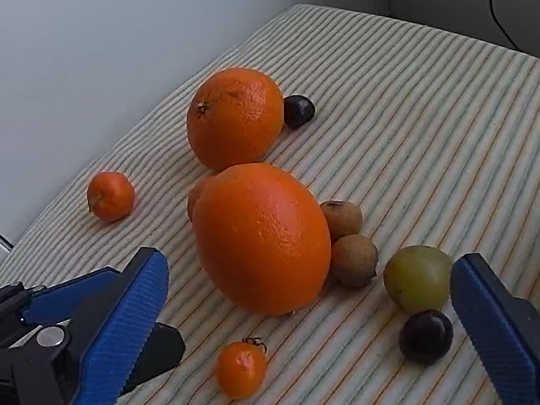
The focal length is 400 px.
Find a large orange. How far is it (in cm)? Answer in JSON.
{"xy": [260, 228], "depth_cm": 16.7}
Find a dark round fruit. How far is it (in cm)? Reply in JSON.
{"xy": [426, 334], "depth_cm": 15.0}
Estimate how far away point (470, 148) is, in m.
0.233
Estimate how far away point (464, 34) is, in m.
0.534
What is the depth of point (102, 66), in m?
0.329
